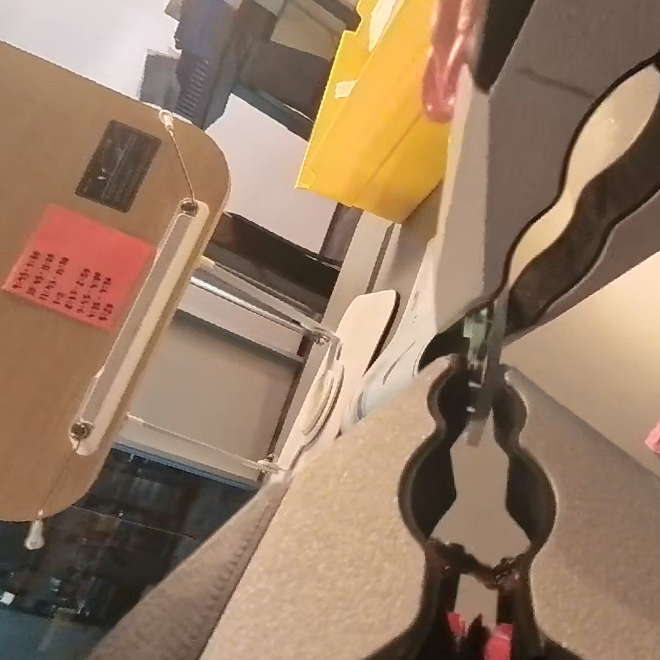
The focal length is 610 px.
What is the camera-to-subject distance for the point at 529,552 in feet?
0.67

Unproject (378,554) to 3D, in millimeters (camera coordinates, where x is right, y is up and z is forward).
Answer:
(7, -31, 80)

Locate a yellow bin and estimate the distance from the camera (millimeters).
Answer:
[379, 99], 494 millimeters

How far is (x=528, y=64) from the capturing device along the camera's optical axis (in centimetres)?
10.7

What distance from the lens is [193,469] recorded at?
416.5 cm

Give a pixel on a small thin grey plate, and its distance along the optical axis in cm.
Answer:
(479, 396), 13.5 cm

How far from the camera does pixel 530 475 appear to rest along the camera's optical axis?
0.09 meters

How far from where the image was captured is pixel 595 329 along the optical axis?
0.23 m

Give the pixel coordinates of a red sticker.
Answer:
[83,267]

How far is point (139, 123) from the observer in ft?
1.92

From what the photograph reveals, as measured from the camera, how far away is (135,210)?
1.846 feet

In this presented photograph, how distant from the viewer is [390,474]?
95 mm
